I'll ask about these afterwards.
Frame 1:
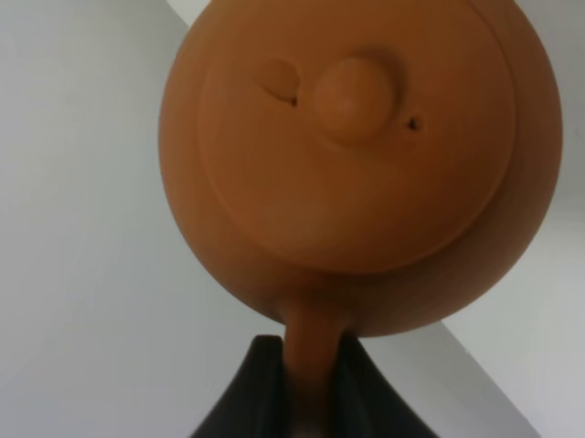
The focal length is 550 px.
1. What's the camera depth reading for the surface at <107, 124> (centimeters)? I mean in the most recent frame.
Approx. 43.6 centimeters.
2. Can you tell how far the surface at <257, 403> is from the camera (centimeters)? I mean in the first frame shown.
Approx. 9.0 centimeters.
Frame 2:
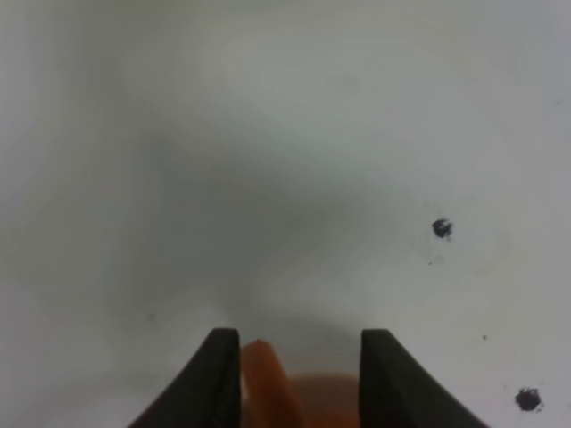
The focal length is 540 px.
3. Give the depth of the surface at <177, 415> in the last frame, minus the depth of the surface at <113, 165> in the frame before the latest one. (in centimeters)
-35.1 centimeters.
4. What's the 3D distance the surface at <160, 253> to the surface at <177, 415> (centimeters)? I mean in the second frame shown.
Approx. 11.0 centimeters.
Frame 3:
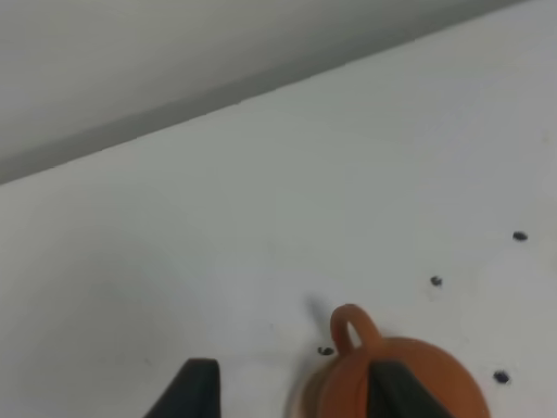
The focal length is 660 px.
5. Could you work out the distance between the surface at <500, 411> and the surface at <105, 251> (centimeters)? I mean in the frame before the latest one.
Approx. 14.9 centimeters.
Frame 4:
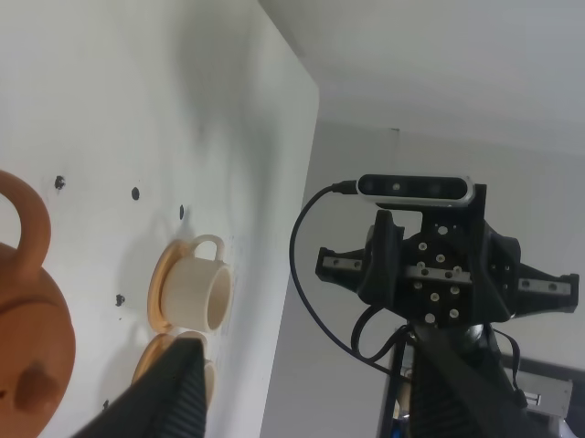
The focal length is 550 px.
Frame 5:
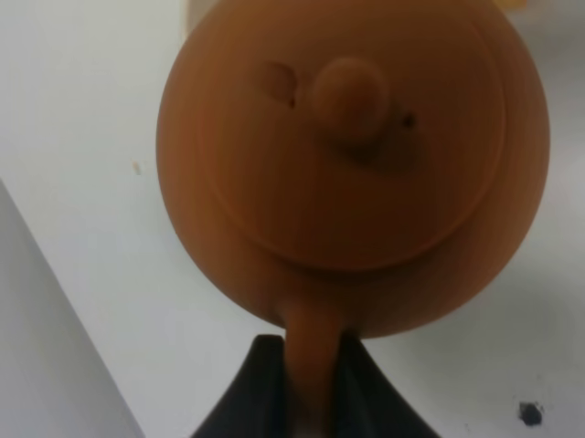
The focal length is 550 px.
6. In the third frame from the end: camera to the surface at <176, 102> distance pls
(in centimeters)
Approx. 57.8 centimeters.
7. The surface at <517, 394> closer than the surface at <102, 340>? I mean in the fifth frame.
Yes.
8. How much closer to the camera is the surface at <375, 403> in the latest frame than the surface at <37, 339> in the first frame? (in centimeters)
31.4 centimeters.
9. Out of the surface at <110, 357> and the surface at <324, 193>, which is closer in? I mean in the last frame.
The surface at <324, 193>.
